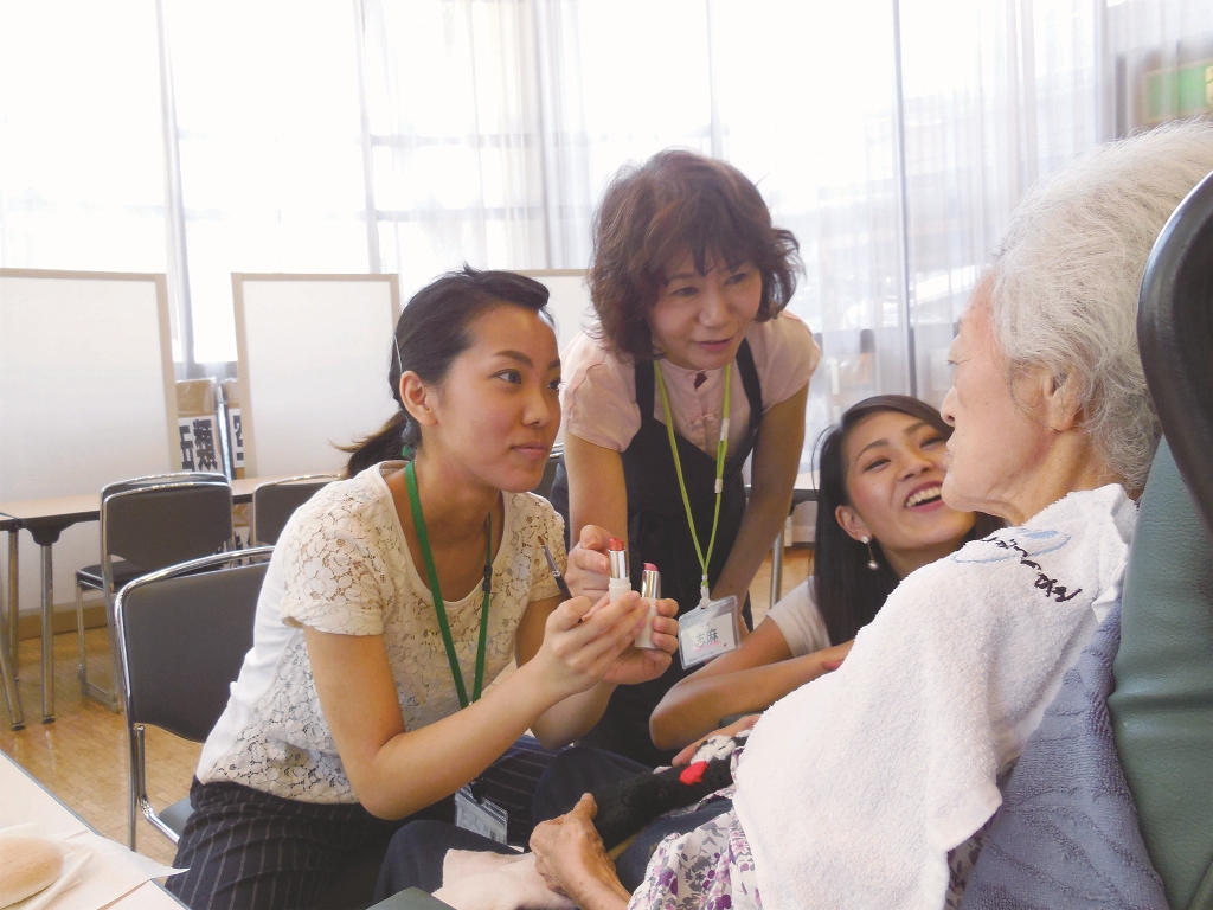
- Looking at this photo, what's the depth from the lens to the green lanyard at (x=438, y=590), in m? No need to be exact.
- 1.59 m
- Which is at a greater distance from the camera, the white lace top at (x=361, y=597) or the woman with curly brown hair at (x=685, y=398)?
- the woman with curly brown hair
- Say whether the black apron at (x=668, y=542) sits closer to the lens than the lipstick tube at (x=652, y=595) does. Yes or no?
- no
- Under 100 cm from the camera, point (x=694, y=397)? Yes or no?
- no
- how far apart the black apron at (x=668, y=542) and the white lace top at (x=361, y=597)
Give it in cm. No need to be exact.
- 70 cm
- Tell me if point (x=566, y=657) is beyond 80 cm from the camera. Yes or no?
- yes
